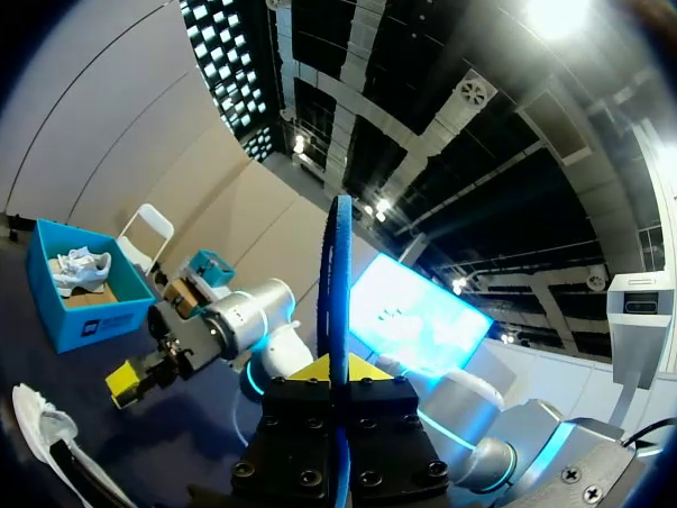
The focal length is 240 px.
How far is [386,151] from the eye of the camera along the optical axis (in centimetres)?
487.0

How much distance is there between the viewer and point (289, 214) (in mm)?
2325

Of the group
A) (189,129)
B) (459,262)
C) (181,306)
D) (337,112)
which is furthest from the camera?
(459,262)

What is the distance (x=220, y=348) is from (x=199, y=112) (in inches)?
90.93

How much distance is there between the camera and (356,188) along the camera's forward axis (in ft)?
22.136

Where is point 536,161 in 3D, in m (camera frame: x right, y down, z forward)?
(3.140, -1.531, 2.597)

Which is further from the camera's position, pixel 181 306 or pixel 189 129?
pixel 189 129

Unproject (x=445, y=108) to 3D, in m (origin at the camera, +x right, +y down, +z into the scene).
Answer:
(1.687, -2.356, 3.015)

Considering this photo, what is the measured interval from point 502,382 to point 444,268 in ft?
17.636

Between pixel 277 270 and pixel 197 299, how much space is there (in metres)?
0.809

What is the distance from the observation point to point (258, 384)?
0.356 metres

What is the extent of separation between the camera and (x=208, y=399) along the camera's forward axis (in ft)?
1.846

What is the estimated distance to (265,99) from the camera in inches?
201.52

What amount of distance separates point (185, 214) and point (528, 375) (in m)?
4.038

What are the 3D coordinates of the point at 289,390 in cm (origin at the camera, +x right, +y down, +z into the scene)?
(-1.8, 4.9, 7.5)

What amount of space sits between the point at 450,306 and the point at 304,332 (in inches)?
50.09

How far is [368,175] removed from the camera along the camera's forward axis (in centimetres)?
598.3

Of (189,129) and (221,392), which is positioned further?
(189,129)

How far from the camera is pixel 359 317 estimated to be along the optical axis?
5.567 ft

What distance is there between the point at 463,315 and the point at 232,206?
2.350m

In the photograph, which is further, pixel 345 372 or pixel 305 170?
pixel 305 170

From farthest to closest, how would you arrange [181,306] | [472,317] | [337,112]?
1. [337,112]
2. [181,306]
3. [472,317]

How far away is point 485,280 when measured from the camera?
579.6 cm
